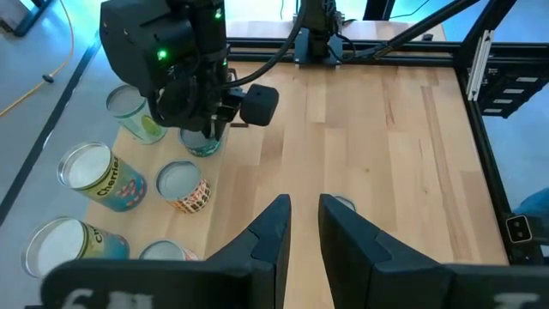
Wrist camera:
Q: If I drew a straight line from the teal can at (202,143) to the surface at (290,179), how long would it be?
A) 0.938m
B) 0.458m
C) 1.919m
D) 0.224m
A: D)
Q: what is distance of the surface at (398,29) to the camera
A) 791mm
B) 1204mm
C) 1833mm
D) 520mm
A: A)
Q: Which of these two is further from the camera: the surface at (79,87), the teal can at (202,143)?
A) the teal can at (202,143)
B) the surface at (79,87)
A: B)
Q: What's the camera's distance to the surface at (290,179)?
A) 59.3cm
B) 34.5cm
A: A)
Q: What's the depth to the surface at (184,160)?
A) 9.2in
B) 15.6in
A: B)
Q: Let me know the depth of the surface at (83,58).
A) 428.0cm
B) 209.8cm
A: B)
